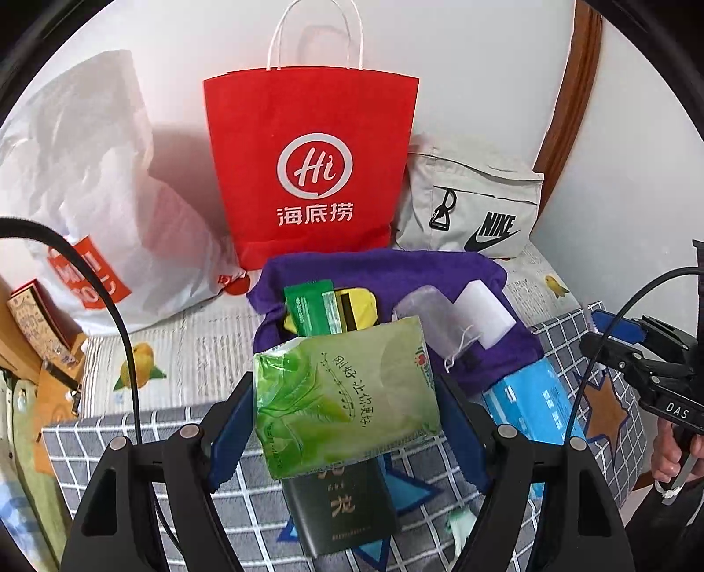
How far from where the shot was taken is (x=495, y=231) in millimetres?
397

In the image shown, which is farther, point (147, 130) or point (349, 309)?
point (349, 309)

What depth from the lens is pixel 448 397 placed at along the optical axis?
95mm

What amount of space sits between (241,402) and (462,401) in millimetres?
82

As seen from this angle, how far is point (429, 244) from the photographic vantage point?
0.396m

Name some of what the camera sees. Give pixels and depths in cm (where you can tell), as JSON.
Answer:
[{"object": "stiff red paper bag", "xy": [313, 172], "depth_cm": 27.9}, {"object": "checked blanket", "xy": [86, 456]}, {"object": "crumpled white plastic bag", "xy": [97, 194]}, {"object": "dark green book", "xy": [343, 506], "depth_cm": 16.4}]

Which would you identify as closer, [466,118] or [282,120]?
[282,120]

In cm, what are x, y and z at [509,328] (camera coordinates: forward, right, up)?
(30.5, 20.9, -2.9)

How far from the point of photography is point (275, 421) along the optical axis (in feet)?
0.294

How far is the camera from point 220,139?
0.220m

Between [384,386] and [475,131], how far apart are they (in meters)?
0.570

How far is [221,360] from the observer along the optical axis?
11.47 inches

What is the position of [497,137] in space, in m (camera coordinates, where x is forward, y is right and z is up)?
(0.447, 0.334, 0.374)

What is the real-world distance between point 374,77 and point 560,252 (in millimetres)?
677

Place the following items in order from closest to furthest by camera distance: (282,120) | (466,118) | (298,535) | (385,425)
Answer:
(385,425)
(298,535)
(282,120)
(466,118)

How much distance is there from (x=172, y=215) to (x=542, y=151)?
2.632ft

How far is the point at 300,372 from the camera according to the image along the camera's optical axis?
0.098m

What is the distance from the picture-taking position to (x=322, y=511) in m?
0.160
